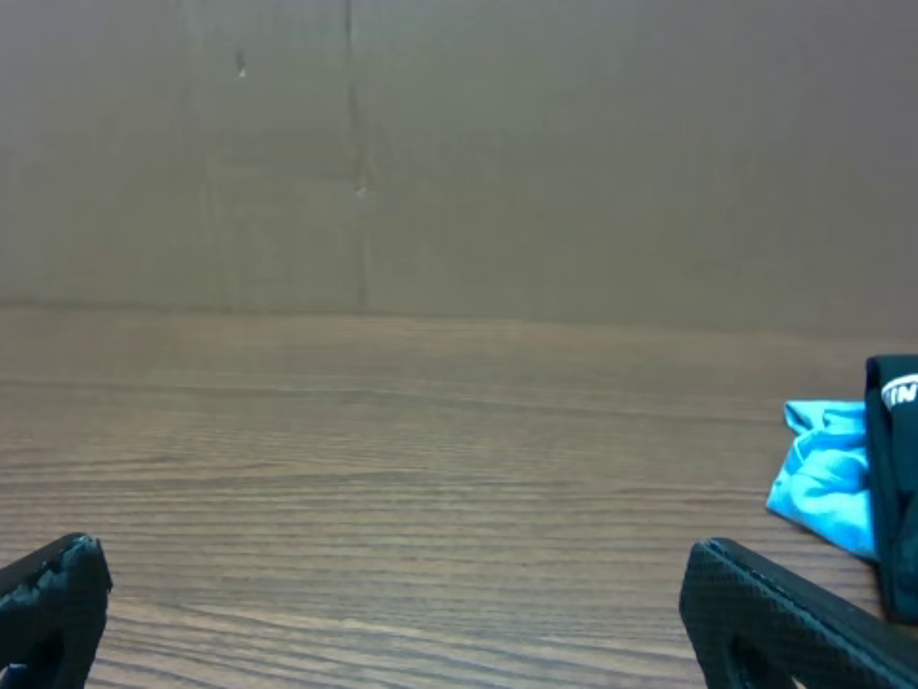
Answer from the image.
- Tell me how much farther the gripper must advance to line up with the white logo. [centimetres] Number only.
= 23.9
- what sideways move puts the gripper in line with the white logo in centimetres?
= right 29.0
